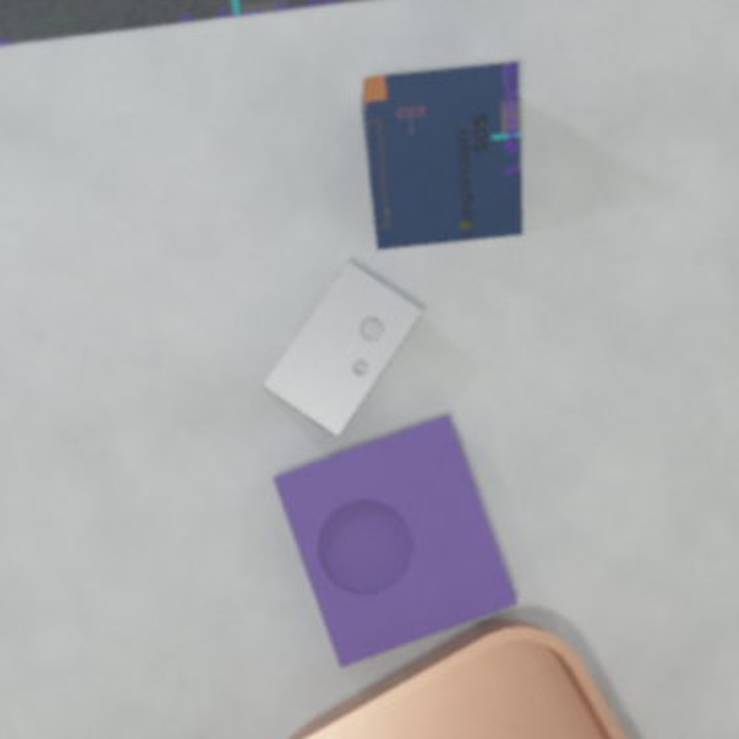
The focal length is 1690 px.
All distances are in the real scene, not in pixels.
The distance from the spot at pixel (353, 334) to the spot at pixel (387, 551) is 0.095m.
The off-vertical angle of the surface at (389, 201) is 54 degrees.
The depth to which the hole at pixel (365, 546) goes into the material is 0.005m.
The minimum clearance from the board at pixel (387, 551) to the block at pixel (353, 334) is 0.007m.
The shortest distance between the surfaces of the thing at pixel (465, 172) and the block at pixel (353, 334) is 0.013m.
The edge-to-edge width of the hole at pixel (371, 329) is 0.010m.
